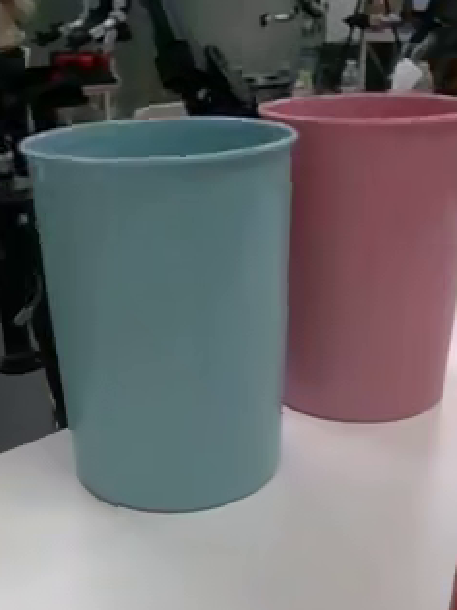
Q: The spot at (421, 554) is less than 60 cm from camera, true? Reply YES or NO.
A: YES.
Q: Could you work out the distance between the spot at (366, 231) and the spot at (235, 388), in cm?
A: Roughly 15 cm.
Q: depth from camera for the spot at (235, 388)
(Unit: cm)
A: Roughly 46 cm.
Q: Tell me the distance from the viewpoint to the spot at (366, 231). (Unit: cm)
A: Roughly 53 cm.
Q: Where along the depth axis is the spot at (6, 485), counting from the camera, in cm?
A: Roughly 51 cm.
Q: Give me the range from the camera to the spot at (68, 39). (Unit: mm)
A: Roughly 5821 mm.
